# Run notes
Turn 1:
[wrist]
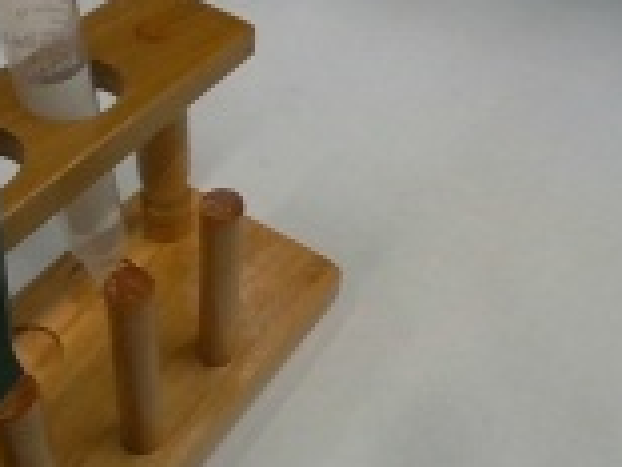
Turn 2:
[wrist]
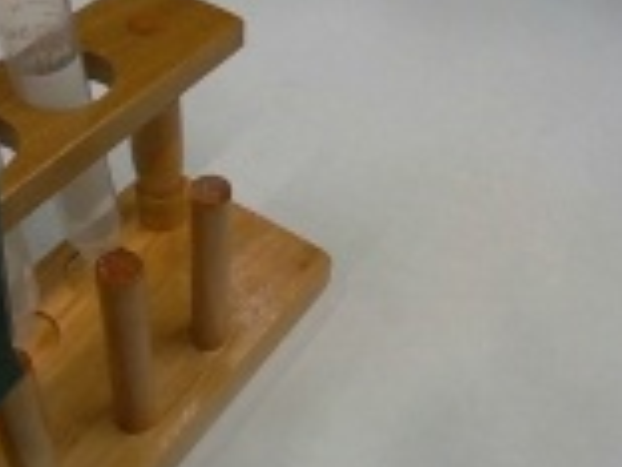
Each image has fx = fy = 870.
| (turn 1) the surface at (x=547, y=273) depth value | 277 millimeters |
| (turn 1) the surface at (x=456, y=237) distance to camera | 285 millimeters |
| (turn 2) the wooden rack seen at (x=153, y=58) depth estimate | 205 millimeters |
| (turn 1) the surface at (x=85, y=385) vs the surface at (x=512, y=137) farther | The surface at (x=512, y=137) |
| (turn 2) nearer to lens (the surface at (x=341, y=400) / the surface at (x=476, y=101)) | The surface at (x=341, y=400) |
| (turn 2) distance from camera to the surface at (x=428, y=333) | 262 millimeters |
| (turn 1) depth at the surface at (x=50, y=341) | 229 millimeters |
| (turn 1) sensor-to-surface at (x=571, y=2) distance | 388 millimeters |
